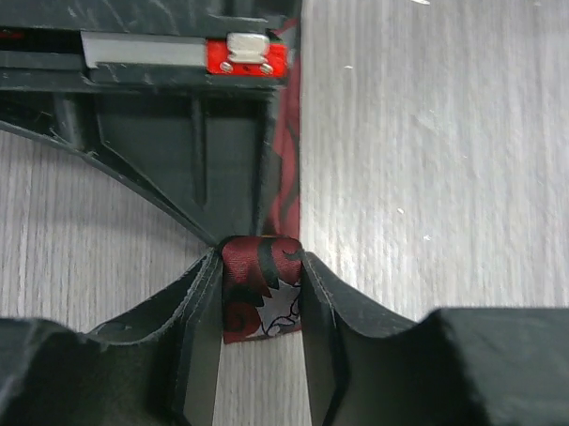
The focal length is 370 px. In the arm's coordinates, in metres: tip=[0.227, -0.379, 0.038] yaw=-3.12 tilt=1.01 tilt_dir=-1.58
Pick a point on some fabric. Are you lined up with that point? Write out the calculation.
Fabric: pixel (261, 266)
Spot straight below the gripper: (261, 259)
Error right in the picture ≈ 0.000 m
Error up in the picture ≈ -0.003 m
Picture right, in the arm's axes = (cos(yaw), sin(yaw)) = (cos(-3.12), sin(-3.12)) = (-1.000, -0.022)
Picture up, in the arm's axes = (-sin(yaw), cos(yaw)) = (0.022, -1.000)
Move = error right * picture right + error up * picture up = 0.000 * (-1.000, -0.022) + (-0.003) * (0.022, -1.000) = (0.000, 0.003) m
New position = tip + move = (0.227, -0.379) + (0.000, 0.003) = (0.227, -0.376) m
Distance to move = sqrt(0.000^2 + 0.003^2) = 0.003 m
Lined up (within 0.02 m)? 0.003 < 0.02, so yes
